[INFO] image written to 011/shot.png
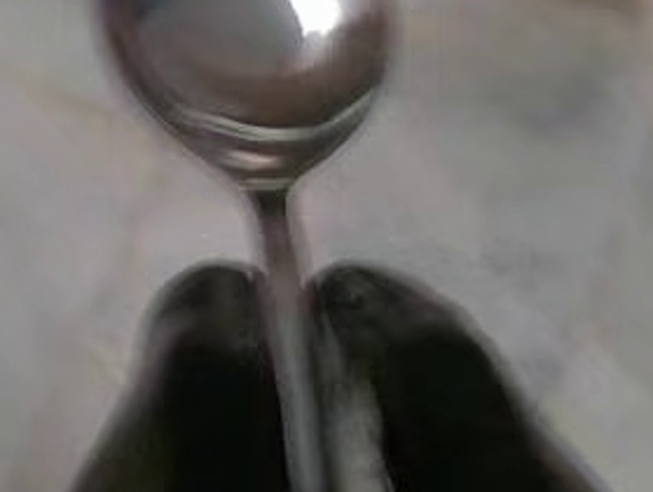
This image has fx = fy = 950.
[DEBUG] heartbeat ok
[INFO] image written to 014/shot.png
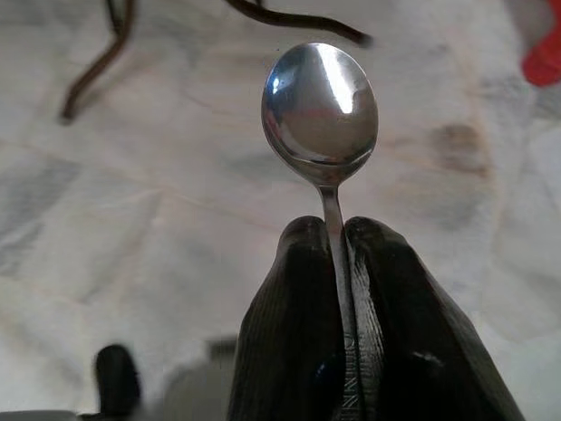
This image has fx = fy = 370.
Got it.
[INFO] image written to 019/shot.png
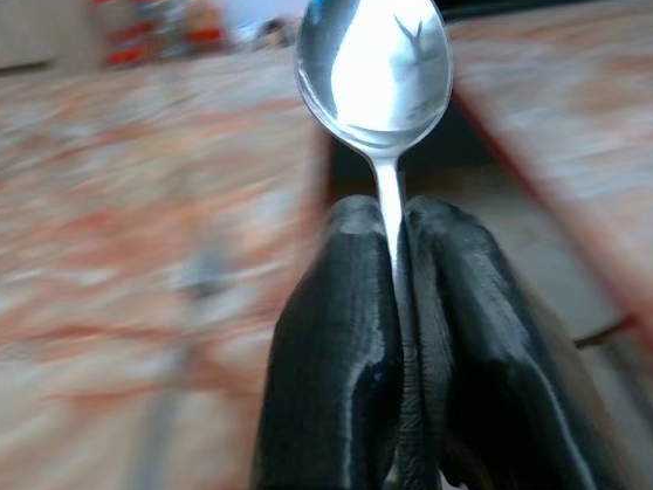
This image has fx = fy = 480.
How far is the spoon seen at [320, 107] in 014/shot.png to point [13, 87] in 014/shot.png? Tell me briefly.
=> 0.993 m or so.
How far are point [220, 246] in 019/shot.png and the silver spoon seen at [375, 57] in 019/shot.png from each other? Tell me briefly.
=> roughly 0.221 m
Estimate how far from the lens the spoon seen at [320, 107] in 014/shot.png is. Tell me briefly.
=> I'd estimate 0.112 m.
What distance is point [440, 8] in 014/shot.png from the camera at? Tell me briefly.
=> 0.824 m from the camera.
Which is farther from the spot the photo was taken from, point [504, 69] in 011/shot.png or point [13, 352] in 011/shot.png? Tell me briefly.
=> That would be point [504, 69] in 011/shot.png.
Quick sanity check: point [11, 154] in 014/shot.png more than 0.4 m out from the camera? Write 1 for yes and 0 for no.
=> 1
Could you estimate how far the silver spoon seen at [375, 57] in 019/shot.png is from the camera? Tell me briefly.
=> It's about 0.117 m away.
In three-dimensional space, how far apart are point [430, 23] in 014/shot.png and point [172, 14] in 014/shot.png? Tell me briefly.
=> Close to 0.596 m.
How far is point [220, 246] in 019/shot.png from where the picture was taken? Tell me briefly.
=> 0.316 m, roughly.
